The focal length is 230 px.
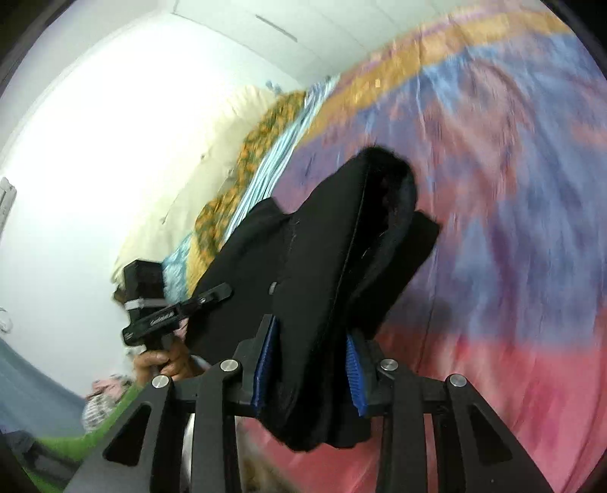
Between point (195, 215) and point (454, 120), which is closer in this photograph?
point (454, 120)

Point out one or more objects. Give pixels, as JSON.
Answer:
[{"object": "folded black pants", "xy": [326, 266]}]

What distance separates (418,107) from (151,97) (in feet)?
5.584

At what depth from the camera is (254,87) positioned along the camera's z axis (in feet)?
4.987

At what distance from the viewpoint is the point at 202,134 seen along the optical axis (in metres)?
1.234

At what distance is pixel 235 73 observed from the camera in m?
1.573

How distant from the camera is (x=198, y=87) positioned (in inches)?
50.67

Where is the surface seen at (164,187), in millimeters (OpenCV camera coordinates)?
(-797, -400, 1067)

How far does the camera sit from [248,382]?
0.066 m

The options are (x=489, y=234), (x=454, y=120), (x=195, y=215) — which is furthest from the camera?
(x=195, y=215)

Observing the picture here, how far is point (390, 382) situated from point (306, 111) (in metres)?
1.408

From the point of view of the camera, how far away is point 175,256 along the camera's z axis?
1.009 m

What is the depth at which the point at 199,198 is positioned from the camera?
1.097 m

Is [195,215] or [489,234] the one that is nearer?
[489,234]

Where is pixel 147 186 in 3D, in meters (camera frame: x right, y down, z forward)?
(-0.902, -0.415, 1.028)

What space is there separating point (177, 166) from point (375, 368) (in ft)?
4.712

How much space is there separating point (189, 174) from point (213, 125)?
0.456 m

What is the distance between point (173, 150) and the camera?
1.132 m
